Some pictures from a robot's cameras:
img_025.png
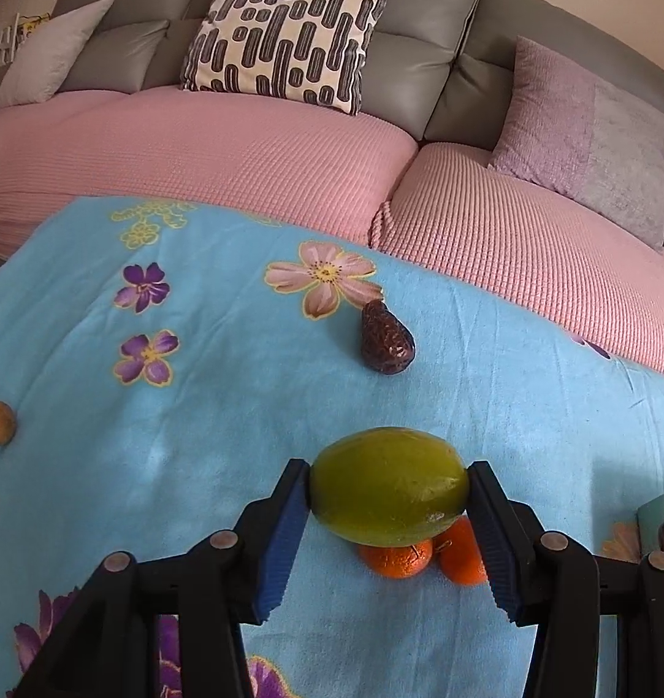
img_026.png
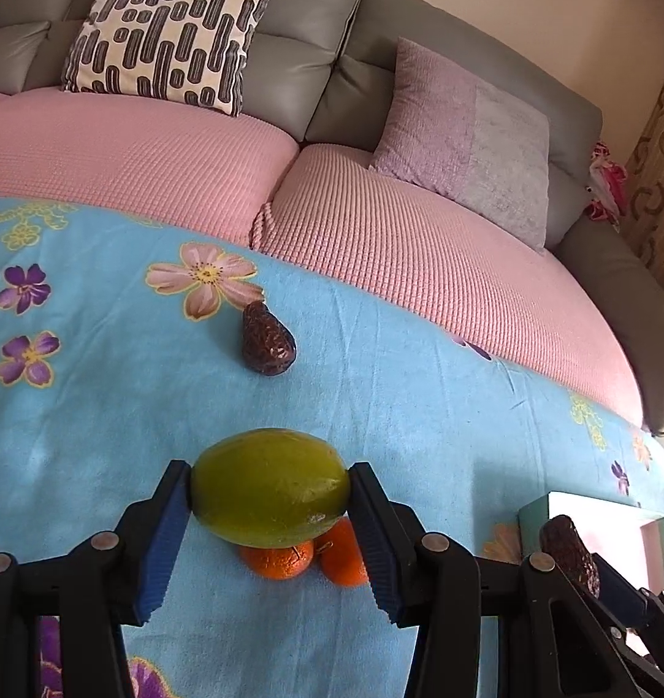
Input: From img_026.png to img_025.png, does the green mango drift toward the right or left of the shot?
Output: Right
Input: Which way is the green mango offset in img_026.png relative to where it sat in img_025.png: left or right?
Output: Left
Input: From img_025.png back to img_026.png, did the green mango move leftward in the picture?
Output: Yes
